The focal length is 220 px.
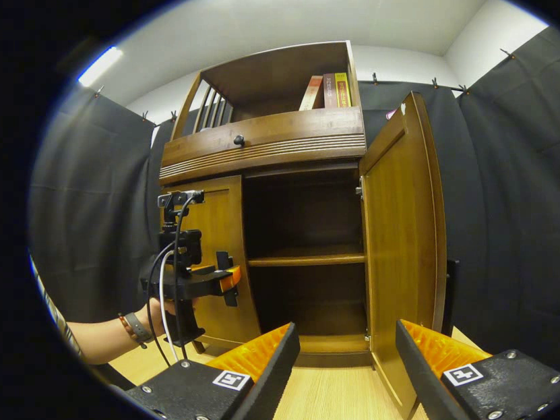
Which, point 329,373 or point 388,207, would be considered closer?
point 388,207

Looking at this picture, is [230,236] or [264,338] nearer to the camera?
[264,338]

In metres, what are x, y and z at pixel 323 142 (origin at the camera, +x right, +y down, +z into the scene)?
(0.089, -0.168, 0.445)

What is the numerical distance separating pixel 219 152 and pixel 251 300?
1.359 ft

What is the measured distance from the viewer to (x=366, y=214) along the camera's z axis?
1.300ft

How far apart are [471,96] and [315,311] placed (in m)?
1.51

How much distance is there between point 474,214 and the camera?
27.30 inches

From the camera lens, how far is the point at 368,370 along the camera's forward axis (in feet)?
1.28

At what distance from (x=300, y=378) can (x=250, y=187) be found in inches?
24.11

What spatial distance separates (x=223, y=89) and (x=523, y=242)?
1.56m

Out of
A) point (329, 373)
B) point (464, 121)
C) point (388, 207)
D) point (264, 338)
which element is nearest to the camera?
point (264, 338)

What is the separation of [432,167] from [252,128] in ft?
1.52

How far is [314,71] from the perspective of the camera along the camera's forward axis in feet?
2.37

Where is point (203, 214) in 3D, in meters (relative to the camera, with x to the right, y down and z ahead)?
(-0.197, 0.011, 0.525)

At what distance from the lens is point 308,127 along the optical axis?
0.46 m

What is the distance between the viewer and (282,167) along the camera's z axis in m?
0.48

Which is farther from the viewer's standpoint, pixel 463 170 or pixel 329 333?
pixel 463 170

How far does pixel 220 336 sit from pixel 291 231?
0.52 meters

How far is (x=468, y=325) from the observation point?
0.61m

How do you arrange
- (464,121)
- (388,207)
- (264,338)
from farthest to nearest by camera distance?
(464,121)
(388,207)
(264,338)

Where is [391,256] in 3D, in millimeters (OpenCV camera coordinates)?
(141, 68, 241)

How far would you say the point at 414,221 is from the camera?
0.16 metres

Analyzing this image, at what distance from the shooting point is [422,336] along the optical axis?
0.290ft
